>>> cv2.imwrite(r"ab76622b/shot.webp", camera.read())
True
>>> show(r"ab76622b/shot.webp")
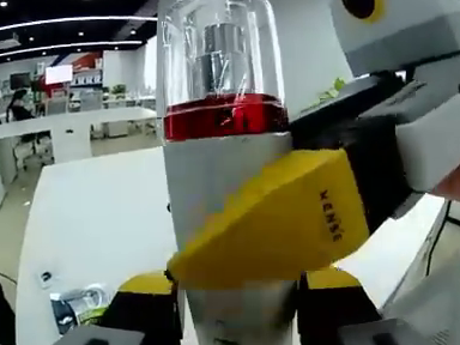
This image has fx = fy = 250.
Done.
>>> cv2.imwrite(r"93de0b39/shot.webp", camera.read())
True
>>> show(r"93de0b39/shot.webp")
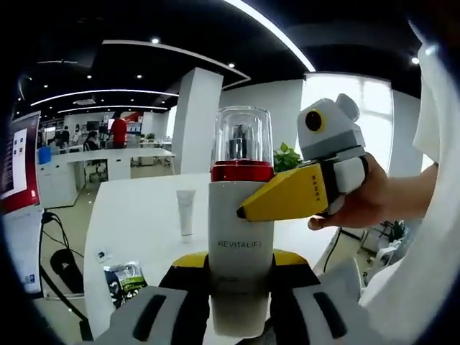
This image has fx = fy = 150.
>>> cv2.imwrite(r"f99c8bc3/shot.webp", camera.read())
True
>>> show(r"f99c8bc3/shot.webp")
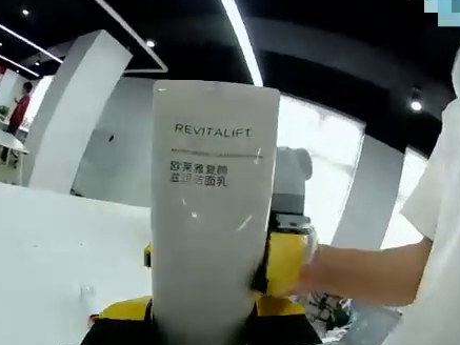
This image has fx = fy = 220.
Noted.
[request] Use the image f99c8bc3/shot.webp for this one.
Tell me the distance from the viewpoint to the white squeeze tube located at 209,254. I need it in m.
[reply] 0.07
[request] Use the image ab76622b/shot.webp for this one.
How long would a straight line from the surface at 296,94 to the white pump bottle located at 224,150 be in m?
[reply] 3.18
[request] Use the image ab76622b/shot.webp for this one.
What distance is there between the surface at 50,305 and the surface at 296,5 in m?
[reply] 3.50
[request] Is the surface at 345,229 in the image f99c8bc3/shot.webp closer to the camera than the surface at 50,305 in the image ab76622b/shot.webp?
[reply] Nope.
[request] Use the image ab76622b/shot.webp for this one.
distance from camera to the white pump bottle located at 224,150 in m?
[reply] 0.07
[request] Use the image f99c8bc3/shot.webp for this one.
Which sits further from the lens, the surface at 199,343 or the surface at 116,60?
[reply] surface at 116,60
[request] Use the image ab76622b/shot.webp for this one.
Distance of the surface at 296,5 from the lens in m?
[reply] 2.64
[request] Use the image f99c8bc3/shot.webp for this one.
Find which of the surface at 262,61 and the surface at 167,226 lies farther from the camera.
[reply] surface at 262,61
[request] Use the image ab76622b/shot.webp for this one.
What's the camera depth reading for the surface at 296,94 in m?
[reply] 2.98
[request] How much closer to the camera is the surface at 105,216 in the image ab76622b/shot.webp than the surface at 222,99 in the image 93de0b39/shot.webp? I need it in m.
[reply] 3.14
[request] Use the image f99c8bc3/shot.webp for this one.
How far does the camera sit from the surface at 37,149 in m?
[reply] 1.91
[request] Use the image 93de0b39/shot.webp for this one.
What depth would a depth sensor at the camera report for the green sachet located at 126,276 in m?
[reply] 0.26
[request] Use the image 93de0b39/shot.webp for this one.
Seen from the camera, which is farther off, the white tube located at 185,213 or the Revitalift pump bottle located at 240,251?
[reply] white tube
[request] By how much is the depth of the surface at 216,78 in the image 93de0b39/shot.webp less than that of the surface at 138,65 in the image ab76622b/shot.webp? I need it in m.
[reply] 3.23
